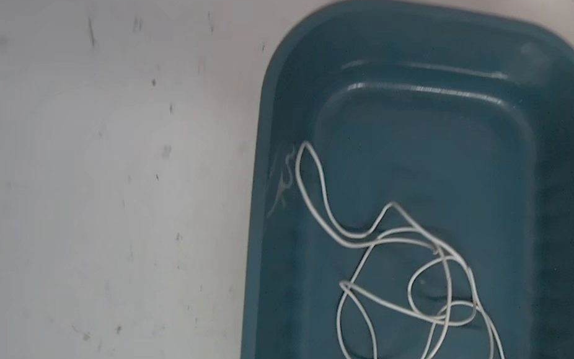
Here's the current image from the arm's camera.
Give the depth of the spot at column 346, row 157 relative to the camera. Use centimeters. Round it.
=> Maybe 25 centimeters.
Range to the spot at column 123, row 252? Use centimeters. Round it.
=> 27 centimeters or so.
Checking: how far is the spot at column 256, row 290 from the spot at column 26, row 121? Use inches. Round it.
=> Looks like 7 inches.
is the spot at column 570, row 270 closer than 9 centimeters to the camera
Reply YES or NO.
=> NO
